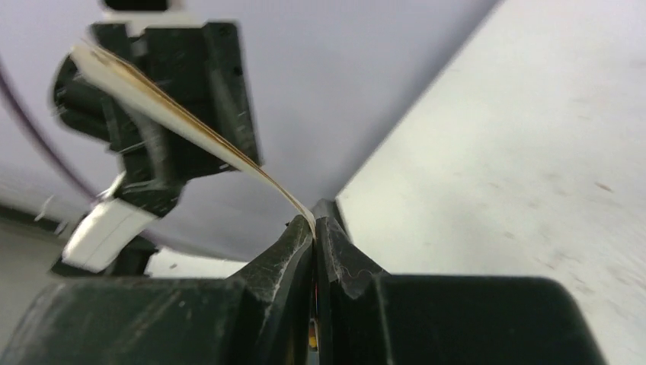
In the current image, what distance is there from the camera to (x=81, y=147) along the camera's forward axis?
664 millimetres

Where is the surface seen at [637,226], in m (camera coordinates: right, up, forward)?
(0.301, -0.043, 0.311)

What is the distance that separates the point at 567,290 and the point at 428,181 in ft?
0.86

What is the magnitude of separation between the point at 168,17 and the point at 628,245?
1.449 ft

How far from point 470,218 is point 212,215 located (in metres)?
0.59

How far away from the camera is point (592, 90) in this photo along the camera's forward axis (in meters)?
0.40

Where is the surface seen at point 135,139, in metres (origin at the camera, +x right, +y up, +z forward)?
(-0.110, 0.025, 0.196)

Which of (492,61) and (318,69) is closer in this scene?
(492,61)

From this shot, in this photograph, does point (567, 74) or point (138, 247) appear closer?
point (567, 74)

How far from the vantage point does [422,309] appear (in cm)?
3.2

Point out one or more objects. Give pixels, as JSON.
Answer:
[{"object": "thin sheet", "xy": [175, 114]}]

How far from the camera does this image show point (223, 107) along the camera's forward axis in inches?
7.67

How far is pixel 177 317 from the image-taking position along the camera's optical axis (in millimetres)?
31

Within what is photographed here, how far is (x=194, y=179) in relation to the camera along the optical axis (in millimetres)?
747

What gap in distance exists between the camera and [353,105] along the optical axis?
713 millimetres

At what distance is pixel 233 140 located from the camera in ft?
0.62

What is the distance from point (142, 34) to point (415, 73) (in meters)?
0.60

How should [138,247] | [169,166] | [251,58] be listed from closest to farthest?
1. [169,166]
2. [138,247]
3. [251,58]
